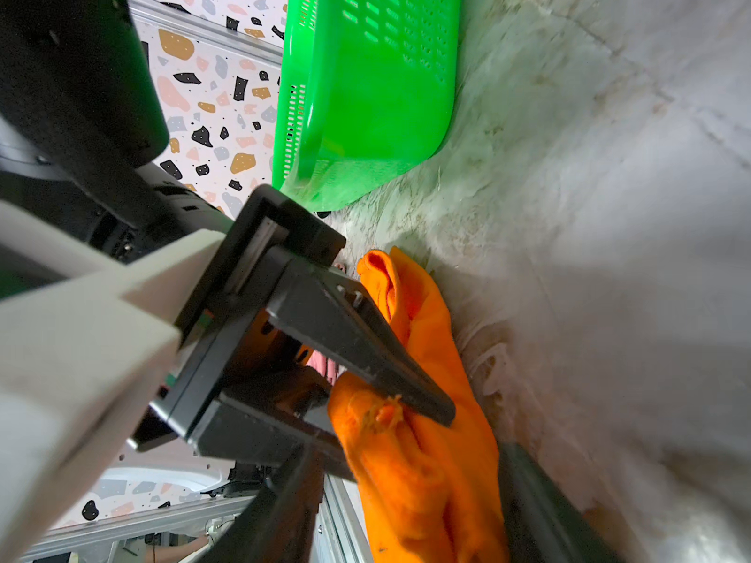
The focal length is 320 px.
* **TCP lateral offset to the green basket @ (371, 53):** left: 2.2 centimeters
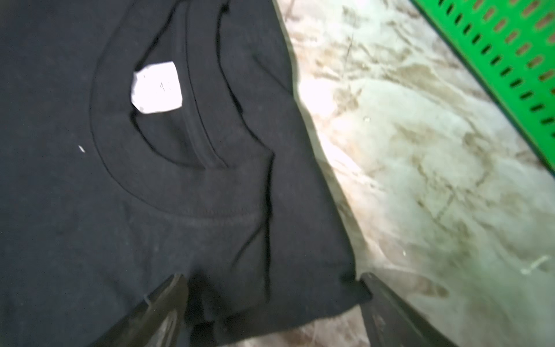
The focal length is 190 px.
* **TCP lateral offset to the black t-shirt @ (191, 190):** left: 4.7 centimeters
